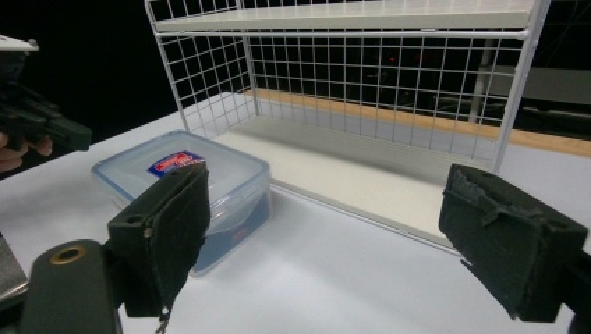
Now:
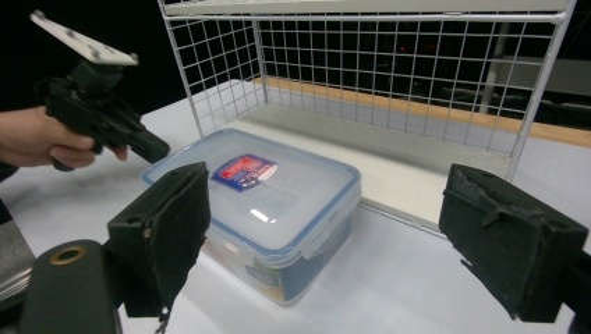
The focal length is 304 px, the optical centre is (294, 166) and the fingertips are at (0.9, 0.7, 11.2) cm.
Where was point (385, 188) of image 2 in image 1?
[373, 197]
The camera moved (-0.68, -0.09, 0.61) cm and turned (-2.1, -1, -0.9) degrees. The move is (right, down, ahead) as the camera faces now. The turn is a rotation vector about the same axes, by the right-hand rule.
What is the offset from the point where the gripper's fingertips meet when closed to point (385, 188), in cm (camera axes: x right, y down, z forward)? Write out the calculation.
Match in image 1: (373, 197)
Lens distortion: small
Without the rotation = (373, 197) rotated by (2.1, 1, 0.9) degrees = (378, 187)
Parallax in x = 378 − 385 = -7 px, too small to triangulate
Estimated depth ≈ 33.0 cm
Right of the camera = (x − centre x) × depth / focal length = (385 − 294) × 33.0 / 304 = 9.9 cm
Down from the camera = (y − centre y) × depth / focal length = (188 − 166) × 33.0 / 304 = 2.4 cm
Offset = (right, down, depth) − fingertips = (9.9, 2.4, 33.0) − (0.9, 0.7, 11.2) = (9.0, 1.7, 21.8) cm
Between the fingers? no
